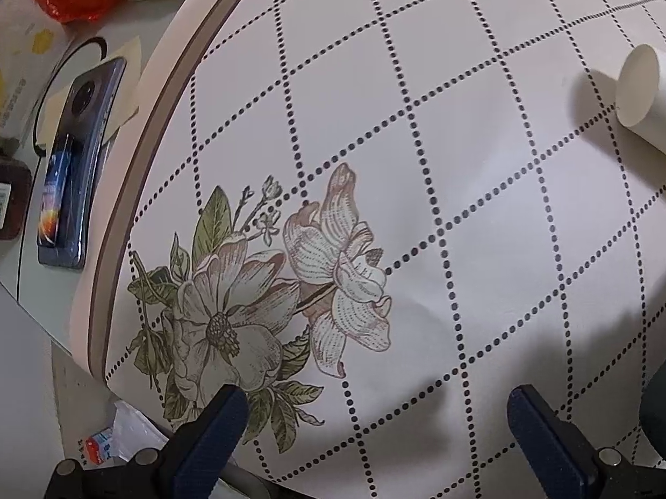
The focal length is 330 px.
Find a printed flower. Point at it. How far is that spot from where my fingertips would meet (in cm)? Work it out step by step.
Where the fingertips would meet: pixel (374, 377), depth ≈ 13.1 cm
Printed flower: pixel (330, 253), depth ≈ 14.7 cm
Ahead = object depth - fingertip depth = 14.7 - 13.1 = 1.6 cm
Right of the fingertips ≈ -2.0 cm
Down from the fingertips ≈ -5.2 cm
Total distance = √(ahead² + right² + down²) = √(1.6² + (-2.0)² + (-5.2)²) = 5.8 cm
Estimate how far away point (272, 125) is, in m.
0.144
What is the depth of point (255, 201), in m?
0.148
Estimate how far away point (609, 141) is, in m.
0.134
